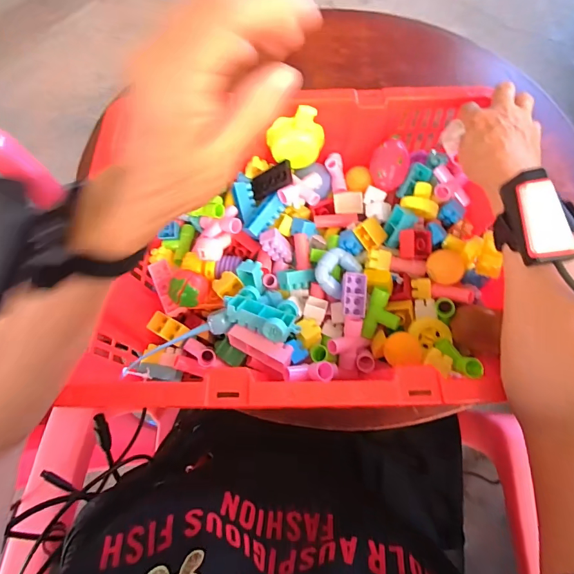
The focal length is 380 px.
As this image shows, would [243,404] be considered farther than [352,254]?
No

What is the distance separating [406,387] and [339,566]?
0.416 feet

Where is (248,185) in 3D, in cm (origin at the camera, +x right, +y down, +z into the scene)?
(-5.1, -13.7, 48.9)

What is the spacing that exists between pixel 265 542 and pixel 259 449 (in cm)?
14.6

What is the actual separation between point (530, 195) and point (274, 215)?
0.913 ft

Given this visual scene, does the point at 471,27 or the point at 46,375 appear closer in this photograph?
the point at 46,375

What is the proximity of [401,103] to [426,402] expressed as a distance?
334 mm

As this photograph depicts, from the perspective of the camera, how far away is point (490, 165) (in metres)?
0.358

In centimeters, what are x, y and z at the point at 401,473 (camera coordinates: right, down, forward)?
(12.6, 20.5, 44.6)

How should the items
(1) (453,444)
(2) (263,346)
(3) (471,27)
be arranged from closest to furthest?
(2) (263,346)
(1) (453,444)
(3) (471,27)

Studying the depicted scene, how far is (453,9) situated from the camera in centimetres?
136.3

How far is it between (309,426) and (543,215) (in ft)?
1.067

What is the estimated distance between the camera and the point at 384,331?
1.414 ft

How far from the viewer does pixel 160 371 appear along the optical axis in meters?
0.445

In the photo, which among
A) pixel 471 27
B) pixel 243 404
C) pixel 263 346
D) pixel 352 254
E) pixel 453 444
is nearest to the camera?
pixel 243 404

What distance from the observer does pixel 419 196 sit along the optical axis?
45.1 cm

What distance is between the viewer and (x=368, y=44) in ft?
2.270

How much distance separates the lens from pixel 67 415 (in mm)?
431

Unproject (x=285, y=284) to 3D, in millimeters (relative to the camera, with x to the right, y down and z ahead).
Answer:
(-2, -5, 447)

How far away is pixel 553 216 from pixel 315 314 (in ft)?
0.781

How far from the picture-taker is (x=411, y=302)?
0.436 meters

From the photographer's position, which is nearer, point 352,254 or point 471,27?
point 352,254

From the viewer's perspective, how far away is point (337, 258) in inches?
17.22
